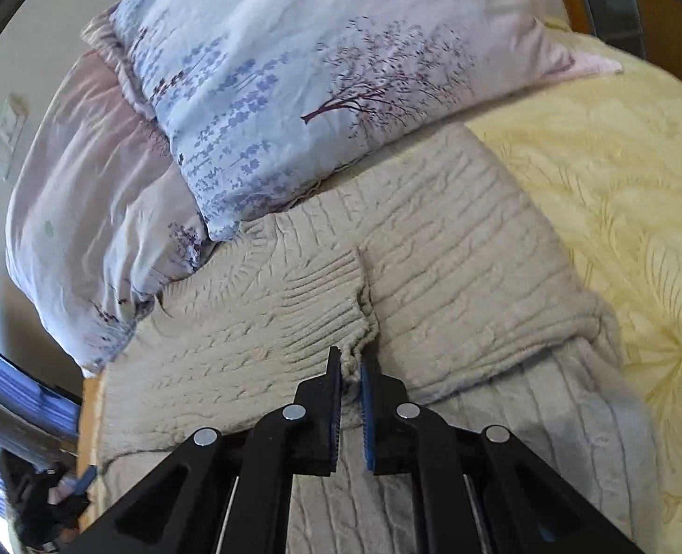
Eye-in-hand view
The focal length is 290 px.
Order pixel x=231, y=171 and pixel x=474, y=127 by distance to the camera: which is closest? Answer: Pixel x=474, y=127.
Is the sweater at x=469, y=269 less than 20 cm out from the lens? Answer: Yes.
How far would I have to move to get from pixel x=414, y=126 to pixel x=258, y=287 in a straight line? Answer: 17.6 cm.
